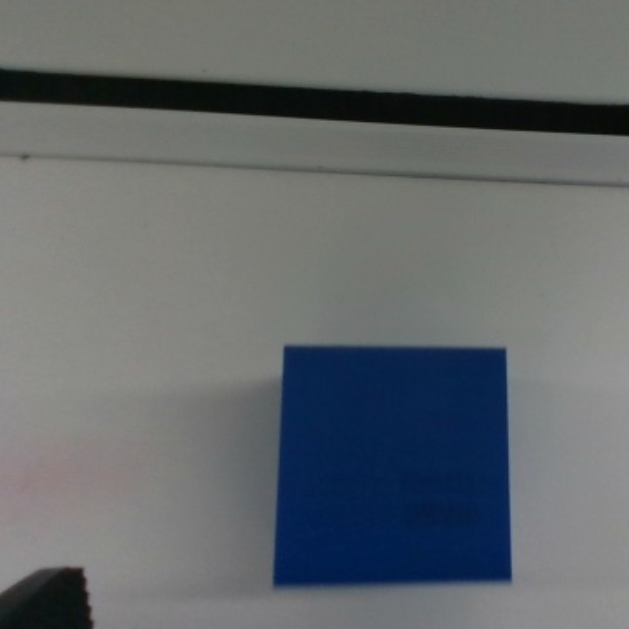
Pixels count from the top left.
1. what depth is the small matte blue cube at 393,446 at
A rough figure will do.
Depth: 0.18 metres.
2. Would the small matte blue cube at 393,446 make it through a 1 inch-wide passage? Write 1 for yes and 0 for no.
0
